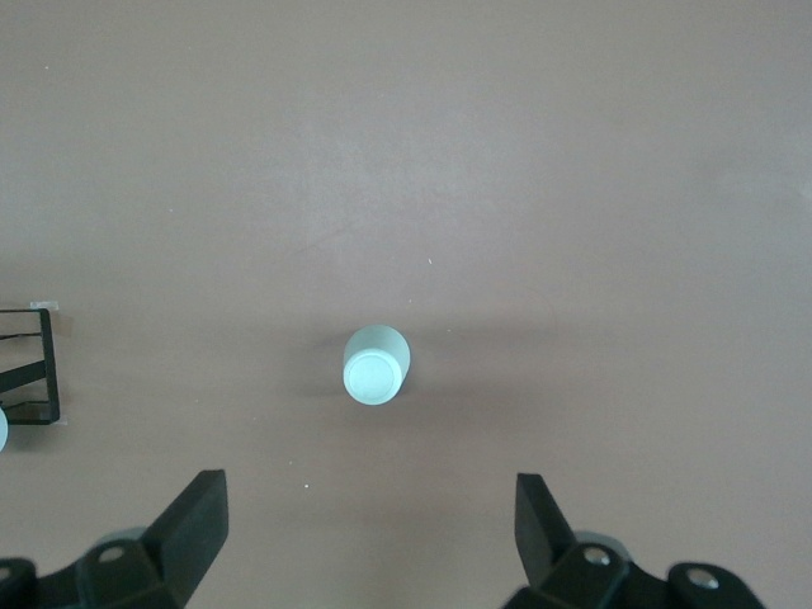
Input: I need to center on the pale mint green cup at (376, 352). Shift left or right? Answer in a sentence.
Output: The lateral correction needed for the pale mint green cup at (376, 352) is to the left.
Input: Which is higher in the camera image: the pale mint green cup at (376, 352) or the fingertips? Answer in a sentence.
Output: In the camera image, the pale mint green cup at (376, 352) appears higher than the fingertips.
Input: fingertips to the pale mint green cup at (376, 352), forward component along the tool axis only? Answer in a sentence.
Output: Depth-wise, along the approach, the pale mint green cup at (376, 352) lies in front of the fingers by 302 millimeters.
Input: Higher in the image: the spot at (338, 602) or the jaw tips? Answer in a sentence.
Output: The jaw tips are higher in the image.
